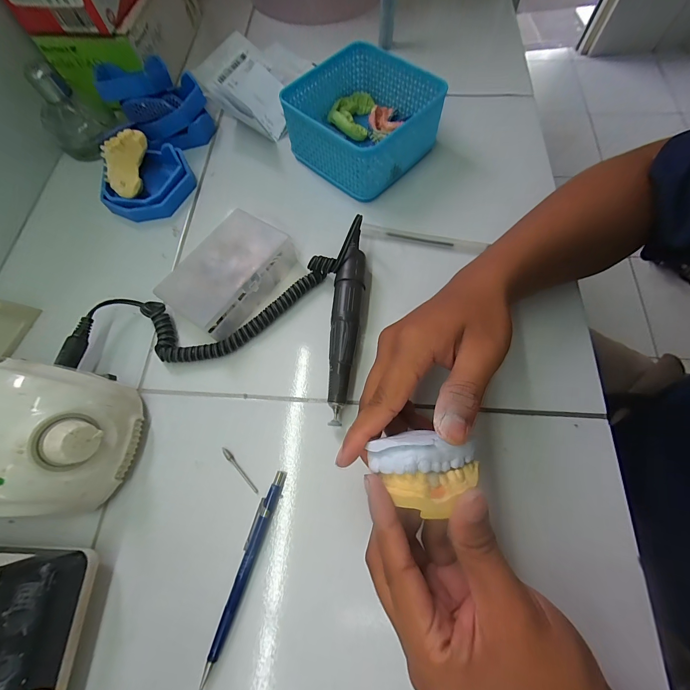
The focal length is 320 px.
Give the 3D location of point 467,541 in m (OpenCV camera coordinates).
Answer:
(0.062, 0.099, 0.159)

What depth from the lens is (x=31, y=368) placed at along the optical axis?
230mm

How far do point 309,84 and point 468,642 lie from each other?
0.470m

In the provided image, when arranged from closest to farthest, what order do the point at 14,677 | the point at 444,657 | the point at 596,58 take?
the point at 444,657 < the point at 14,677 < the point at 596,58

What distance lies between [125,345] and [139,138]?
0.212 metres

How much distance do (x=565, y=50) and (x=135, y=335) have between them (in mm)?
2461

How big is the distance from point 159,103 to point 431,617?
0.502 meters

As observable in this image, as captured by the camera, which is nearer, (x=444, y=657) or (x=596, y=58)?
(x=444, y=657)

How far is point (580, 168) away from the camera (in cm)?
157.8

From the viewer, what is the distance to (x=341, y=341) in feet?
0.881

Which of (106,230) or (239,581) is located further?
(106,230)

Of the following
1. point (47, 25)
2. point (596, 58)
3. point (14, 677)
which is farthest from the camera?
point (596, 58)

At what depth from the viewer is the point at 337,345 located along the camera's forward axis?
10.57 inches

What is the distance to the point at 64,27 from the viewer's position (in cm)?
33.9

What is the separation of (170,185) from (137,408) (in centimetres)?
24.0

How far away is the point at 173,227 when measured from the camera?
34.8 cm

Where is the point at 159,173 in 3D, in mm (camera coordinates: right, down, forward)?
(-210, -195, 362)

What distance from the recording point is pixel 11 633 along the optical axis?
0.177m

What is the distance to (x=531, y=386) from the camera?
0.896 ft

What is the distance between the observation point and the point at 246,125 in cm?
39.5

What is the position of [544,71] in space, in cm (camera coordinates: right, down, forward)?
(101.4, -138.8, 161.6)

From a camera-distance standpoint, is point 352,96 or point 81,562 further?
point 352,96

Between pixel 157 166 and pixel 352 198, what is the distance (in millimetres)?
226
